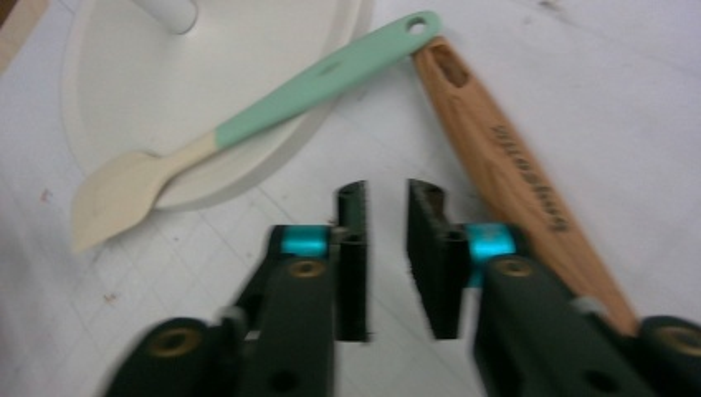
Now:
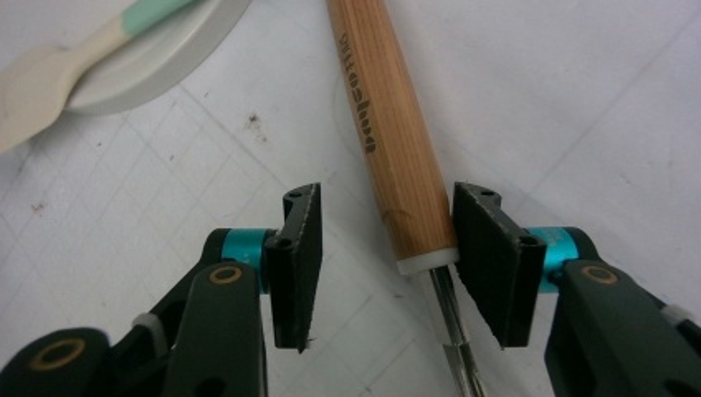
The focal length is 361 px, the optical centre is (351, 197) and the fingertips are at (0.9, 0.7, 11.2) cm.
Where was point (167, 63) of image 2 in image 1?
[251, 171]
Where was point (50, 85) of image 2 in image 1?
[141, 188]
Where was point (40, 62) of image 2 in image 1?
[133, 167]
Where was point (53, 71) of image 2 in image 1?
[146, 176]
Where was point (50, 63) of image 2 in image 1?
[143, 169]
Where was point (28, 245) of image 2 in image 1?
[98, 335]
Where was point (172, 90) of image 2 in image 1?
[250, 191]
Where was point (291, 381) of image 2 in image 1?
out of view
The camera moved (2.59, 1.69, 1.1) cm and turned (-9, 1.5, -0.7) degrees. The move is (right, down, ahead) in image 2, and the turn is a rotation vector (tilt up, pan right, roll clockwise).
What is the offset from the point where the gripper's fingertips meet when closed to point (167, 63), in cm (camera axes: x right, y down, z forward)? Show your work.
Match in image 1: (251, 171)
Lens distortion: small
With the camera's turn undone = (251, 171) rotated by (9, -1.5, 0.7) degrees = (239, 111)
Disparity in x = 239 - 167 = 72 px
Pixels from centre = 239 - 351 = -112 px
Depth = (focal length * move right - pixels from centre * move ahead) / disparity = (361 * 2.59 - (-112) * 1.1) / 72 = (934.99 - (-123.2)) / 72 = 1058.19 / 72 = 14.7 cm
Right of the camera = (x - centre x) * depth / focal length = (167 - 351) * 14.7 / 361 = -7.5 cm
Down from the camera = (y - centre y) * depth / focal length = (63 - 197) * 14.7 / 361 = -5.5 cm
From the fingertips = (right, down, depth) - fingertips = (-7.5, -5.5, 14.7) - (0.9, 0.7, 11.2) = (-8.4, -6.2, 3.5) cm
Would the fingertips close on that exact spot? no
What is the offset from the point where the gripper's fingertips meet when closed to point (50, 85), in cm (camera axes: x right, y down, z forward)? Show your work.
Match in image 1: (141, 188)
Lens distortion: small
With the camera's turn undone = (141, 188) rotated by (9, -1.5, 0.7) degrees = (125, 127)
Disparity in x = 125 - 50 = 75 px
Pixels from centre = 125 - 351 = -226 px
Depth = (focal length * move right - pixels from centre * move ahead) / disparity = (361 * 2.59 - (-226) * 1.1) / 75 = (934.99 - (-248.6)) / 75 = 1183.59 / 75 = 15.8 cm
Right of the camera: about -13.3 cm
Down from the camera: about -5.0 cm
From the fingertips = (right, down, depth) - fingertips = (-13.3, -5.0, 15.8) - (0.9, 0.7, 11.2) = (-14.2, -5.7, 4.6) cm
Would the fingertips close on that exact spot? no
